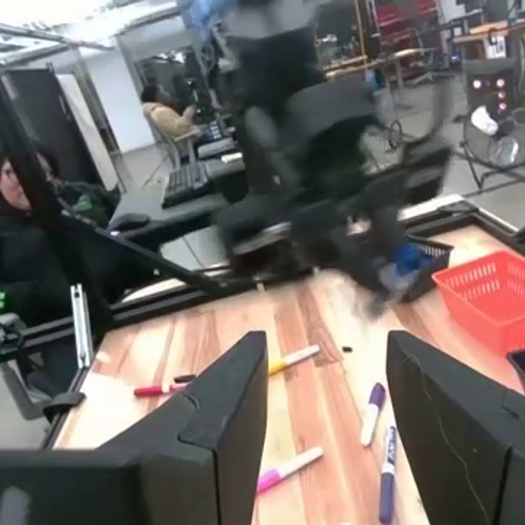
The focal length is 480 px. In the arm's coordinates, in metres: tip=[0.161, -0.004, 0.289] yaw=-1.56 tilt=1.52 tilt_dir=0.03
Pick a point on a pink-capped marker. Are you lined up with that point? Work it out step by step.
Pink-capped marker: at (285, 471)
Where the gripper would land if lowered vertically: below the image
Gap right in the image ≈ -0.077 m
Gap up in the image ≈ 0.257 m
Image right, in the arm's axes = (cos(yaw), sin(yaw)) = (cos(-1.56), sin(-1.56)) = (0.011, -1.000)
Image up, in the arm's axes = (-sin(yaw), cos(yaw)) = (1.000, 0.011)
Move = gap right × image right + gap up × image up = -0.077 × (0.011, -1.000) + 0.257 × (1.000, 0.011) = (0.256, 0.080) m
Goal = tip + move = (0.161, -0.004) + (0.256, 0.080) = (0.417, 0.076) m
Length of the move = √(0.256² + 0.080²) = 0.268 m
Lined up (within 0.02 m)? 0.268 ≥ 0.02, so no
